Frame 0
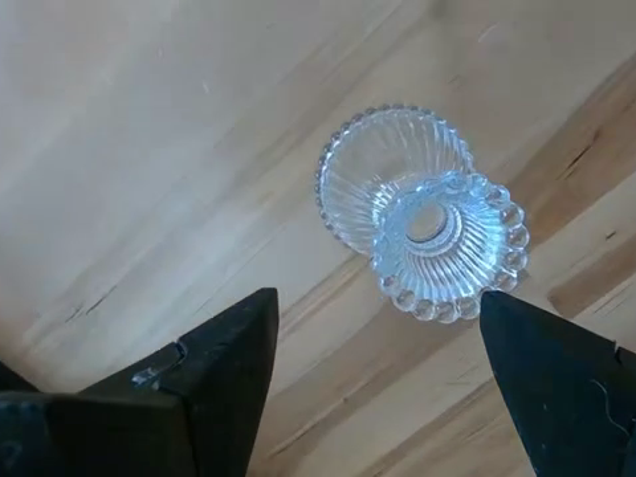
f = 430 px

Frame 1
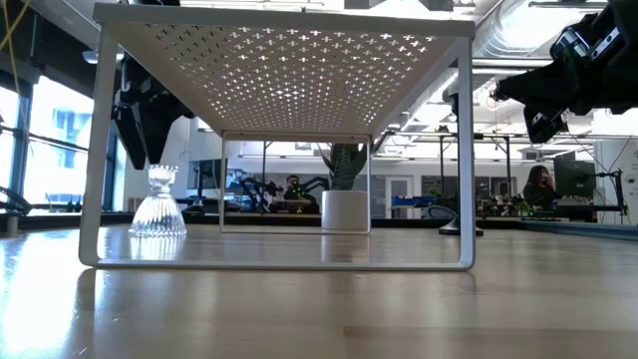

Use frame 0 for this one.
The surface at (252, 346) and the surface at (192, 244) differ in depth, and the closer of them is the surface at (252, 346).
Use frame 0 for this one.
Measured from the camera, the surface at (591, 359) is 2.6 inches away.
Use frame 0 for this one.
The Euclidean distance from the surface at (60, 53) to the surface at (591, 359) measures 8.1 inches.
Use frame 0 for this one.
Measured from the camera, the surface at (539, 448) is 3.1 inches away.
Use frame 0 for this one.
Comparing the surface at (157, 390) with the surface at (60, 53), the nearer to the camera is the surface at (157, 390).
